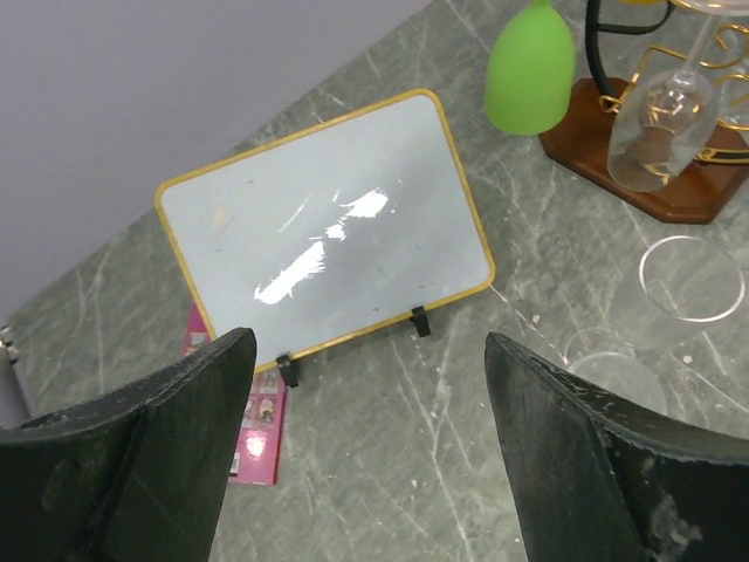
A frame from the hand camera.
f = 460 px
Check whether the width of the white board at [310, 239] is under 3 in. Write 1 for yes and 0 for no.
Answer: 0
